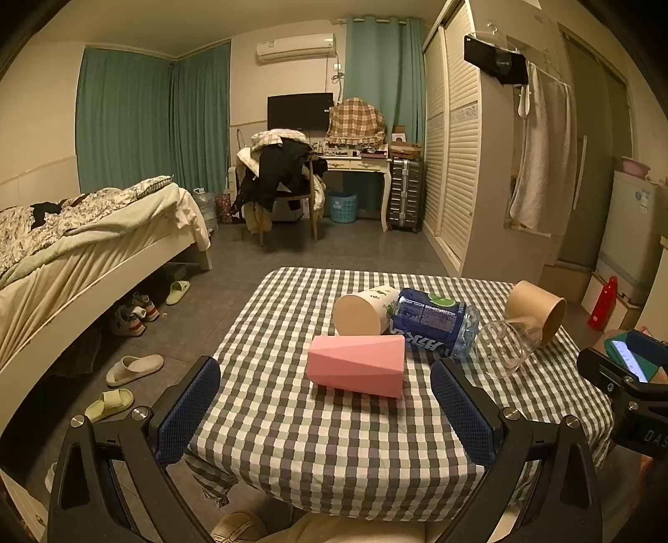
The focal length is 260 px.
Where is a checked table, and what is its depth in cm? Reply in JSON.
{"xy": [334, 451], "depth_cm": 19.4}
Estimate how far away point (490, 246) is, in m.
1.22
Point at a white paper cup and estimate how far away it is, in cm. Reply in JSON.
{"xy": [361, 311], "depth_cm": 30.3}
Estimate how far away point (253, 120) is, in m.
2.49
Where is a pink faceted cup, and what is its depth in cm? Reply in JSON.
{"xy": [355, 366], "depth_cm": 23.4}
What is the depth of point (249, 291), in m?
1.45
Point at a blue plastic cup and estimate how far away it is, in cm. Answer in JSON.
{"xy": [434, 322], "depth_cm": 28.3}
